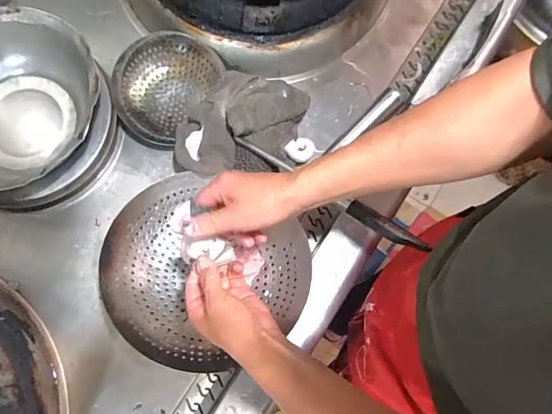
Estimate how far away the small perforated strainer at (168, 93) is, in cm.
67.9
